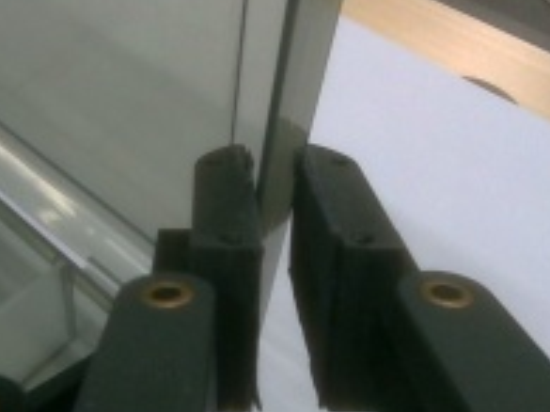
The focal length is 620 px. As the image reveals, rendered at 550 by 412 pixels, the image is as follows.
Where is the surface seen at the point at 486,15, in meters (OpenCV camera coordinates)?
(0.524, -0.477, 1.550)

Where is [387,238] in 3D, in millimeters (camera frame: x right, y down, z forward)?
(14, 4, 80)

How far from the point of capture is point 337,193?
0.092 metres

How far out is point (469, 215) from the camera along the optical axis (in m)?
0.251

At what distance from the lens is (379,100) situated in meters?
0.288

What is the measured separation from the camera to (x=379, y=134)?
10.72 inches

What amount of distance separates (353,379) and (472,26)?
1.126 ft

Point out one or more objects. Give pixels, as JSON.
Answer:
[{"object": "lid", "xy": [40, 29]}]

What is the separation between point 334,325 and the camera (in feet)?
0.267

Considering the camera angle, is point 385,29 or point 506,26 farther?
point 506,26

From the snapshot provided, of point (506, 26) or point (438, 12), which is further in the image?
point (506, 26)

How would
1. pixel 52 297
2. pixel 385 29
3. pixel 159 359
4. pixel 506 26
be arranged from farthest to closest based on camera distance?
pixel 506 26
pixel 385 29
pixel 52 297
pixel 159 359

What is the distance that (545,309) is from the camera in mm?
229

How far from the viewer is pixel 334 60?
30.1 cm

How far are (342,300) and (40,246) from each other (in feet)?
0.356

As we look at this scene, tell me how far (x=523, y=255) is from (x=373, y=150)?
70 millimetres

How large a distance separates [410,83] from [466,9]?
4.547ft

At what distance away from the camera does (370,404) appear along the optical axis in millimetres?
83
